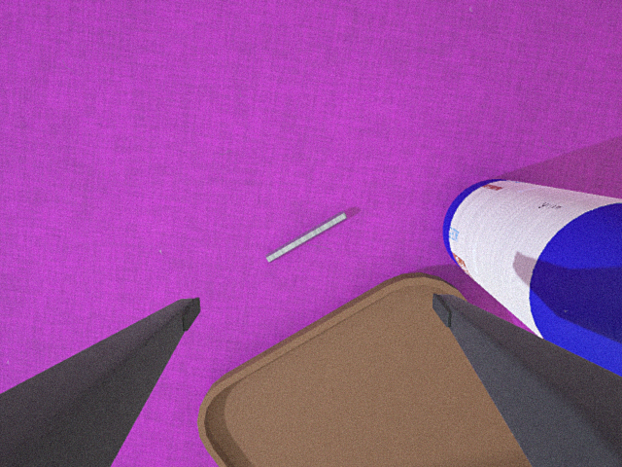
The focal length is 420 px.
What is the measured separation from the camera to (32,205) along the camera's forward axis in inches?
10.55

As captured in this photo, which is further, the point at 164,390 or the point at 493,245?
the point at 164,390

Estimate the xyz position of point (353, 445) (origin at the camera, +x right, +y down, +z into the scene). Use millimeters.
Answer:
(29, 147, 292)

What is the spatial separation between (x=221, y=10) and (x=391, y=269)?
185 mm

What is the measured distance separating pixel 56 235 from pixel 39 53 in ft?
0.362

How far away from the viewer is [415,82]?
0.808ft

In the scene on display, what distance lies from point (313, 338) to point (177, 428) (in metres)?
0.120

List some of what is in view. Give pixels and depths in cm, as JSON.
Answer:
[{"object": "bottle", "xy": [545, 261], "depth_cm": 14.5}]

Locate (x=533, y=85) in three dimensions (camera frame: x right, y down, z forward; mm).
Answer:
(129, -86, 245)

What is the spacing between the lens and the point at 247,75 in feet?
0.815

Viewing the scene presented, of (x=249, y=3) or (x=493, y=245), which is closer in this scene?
(x=493, y=245)

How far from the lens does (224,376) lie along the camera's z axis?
11.19 inches

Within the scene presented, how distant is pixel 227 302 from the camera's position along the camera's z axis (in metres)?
0.277

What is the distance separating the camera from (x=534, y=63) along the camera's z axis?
0.795ft

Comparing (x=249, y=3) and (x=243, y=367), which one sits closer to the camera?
(x=249, y=3)

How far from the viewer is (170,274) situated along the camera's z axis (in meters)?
0.274

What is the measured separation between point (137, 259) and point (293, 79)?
151mm

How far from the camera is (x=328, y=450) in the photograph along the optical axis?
0.962 ft
